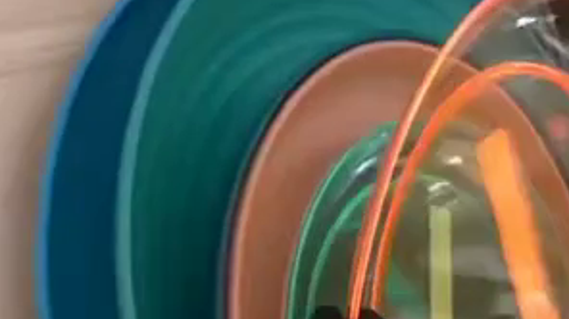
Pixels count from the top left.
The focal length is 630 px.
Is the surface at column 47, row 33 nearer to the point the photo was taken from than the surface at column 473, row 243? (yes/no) No
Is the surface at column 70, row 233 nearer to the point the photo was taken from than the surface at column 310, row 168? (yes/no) Yes
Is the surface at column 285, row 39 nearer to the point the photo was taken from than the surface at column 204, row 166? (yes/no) No
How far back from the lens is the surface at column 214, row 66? 0.172 m
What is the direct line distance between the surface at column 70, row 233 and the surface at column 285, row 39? 0.089 m
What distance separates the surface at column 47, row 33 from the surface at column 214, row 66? 0.049 m
